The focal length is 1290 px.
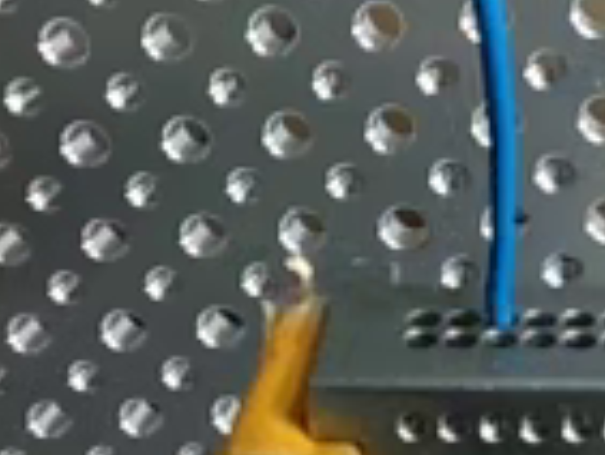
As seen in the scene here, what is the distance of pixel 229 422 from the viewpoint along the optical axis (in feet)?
0.909

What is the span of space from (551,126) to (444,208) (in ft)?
0.087

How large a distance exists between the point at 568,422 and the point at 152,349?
17.0cm

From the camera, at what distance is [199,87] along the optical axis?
0.249 metres

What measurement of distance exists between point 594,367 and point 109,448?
189 millimetres

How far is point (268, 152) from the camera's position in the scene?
0.821ft

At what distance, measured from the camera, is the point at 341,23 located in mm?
237

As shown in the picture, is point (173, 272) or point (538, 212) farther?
point (173, 272)

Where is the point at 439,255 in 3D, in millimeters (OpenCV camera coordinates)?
(26, 6, 249)

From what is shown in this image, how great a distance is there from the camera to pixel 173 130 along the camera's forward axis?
256 millimetres

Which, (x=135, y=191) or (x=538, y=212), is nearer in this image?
(x=538, y=212)

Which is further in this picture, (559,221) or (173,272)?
(173,272)

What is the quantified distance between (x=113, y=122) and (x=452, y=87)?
0.066 metres

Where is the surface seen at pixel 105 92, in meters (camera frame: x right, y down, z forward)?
(-0.037, -0.026, 0.254)

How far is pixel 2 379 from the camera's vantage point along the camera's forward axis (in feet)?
0.948

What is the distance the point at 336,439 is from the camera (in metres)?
0.117

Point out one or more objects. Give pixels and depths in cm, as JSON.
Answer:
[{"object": "grey connector", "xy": [538, 362], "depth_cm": 11.4}]

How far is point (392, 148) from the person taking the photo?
245mm
